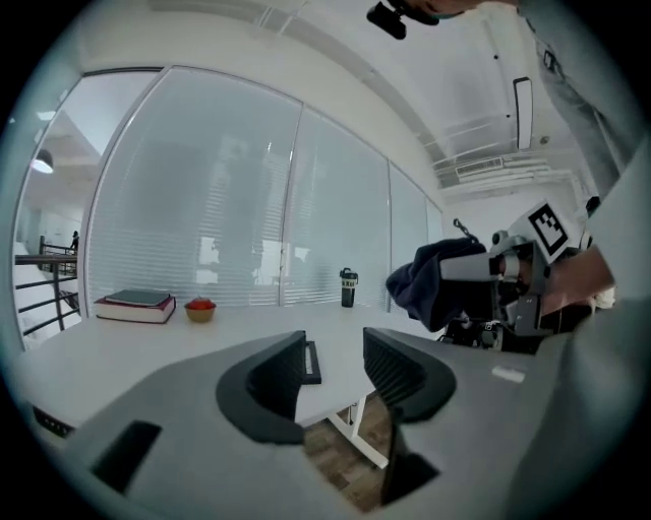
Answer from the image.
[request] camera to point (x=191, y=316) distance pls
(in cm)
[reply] 39.5 centimetres from the camera.
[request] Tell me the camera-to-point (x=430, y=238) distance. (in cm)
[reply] 216.5 centimetres, roughly.
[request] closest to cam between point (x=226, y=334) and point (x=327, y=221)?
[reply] Point (x=226, y=334) is closer to the camera.
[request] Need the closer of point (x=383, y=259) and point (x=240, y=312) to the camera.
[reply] Point (x=240, y=312) sits closer.
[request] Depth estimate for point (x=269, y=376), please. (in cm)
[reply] I'd say 6.4 centimetres.
